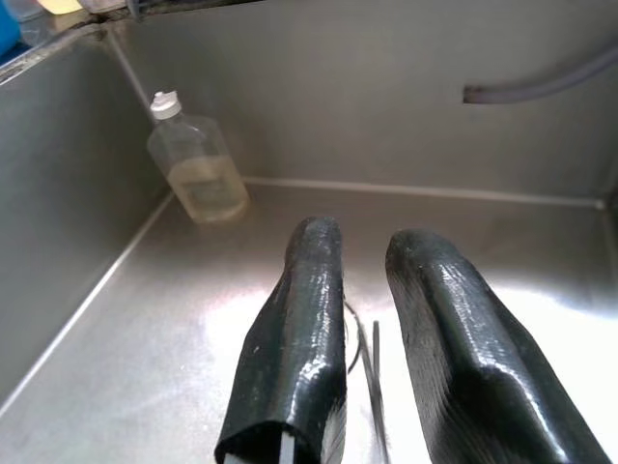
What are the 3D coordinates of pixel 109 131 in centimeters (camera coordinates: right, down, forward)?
(-22.4, -10.3, 43.4)

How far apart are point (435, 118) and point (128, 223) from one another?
14.57 inches

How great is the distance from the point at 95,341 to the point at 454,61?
435 mm

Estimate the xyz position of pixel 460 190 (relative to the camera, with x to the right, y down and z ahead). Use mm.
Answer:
(164, -36, 423)

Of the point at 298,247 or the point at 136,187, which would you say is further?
the point at 136,187

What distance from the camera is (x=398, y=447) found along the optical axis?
279mm

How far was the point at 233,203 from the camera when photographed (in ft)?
1.536

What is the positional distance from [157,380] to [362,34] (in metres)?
0.359

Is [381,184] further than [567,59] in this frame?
Yes

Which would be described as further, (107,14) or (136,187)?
(136,187)

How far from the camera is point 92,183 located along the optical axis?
1.382ft

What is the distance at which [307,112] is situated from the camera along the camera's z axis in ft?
1.359

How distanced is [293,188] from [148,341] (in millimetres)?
243

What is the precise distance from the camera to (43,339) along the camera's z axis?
1.298ft

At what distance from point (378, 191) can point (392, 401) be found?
238mm

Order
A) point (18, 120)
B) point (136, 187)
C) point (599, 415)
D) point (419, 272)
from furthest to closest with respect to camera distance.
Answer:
point (136, 187) > point (18, 120) > point (599, 415) > point (419, 272)

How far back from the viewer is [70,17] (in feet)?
1.353

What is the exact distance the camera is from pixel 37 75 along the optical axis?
1.183 ft

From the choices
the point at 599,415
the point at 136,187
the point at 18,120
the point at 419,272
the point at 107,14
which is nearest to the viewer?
the point at 419,272

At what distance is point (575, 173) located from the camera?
1.187ft

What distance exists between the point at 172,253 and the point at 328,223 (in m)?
0.413

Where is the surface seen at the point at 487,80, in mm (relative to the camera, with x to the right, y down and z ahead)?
(150, -120, 326)

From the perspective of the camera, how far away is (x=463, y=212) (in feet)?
1.352
